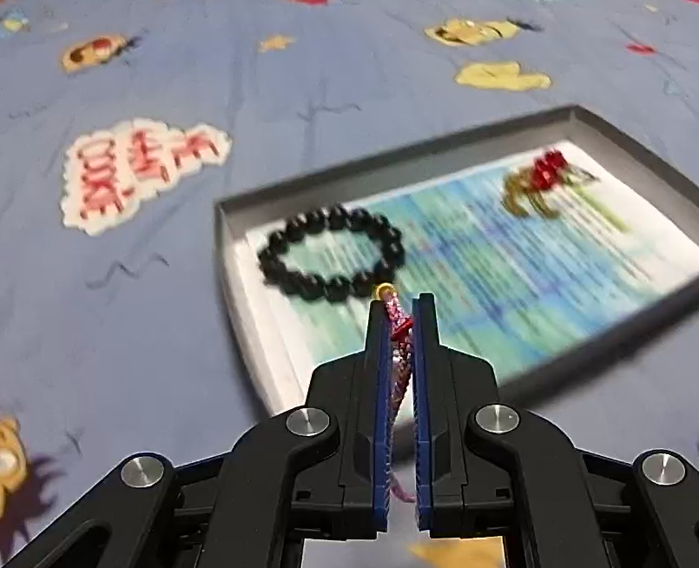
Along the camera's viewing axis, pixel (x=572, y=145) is 403 mm out.
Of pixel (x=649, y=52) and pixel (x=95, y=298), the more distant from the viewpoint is pixel (x=649, y=52).
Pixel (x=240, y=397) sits 272 mm from the camera.
